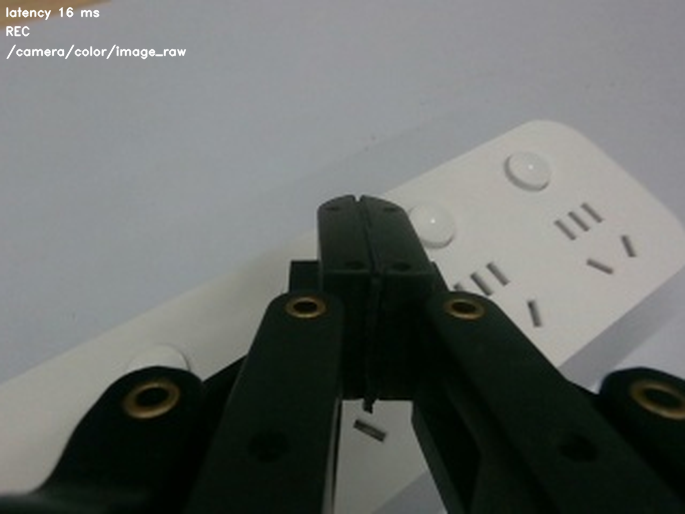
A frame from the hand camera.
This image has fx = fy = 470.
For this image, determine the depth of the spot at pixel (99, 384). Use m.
0.104 meters

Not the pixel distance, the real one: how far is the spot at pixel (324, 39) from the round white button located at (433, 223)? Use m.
0.140 meters

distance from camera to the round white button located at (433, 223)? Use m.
0.137 meters

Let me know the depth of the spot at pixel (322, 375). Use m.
0.062 meters

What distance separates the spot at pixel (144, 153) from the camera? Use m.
0.181 meters

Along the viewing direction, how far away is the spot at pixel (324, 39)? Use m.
0.230 meters

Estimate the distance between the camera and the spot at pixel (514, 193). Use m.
0.149 meters

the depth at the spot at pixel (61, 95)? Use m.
0.191 meters

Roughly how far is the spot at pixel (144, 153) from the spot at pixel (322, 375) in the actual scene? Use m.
0.152 meters

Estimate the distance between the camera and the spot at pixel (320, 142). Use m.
0.194 meters

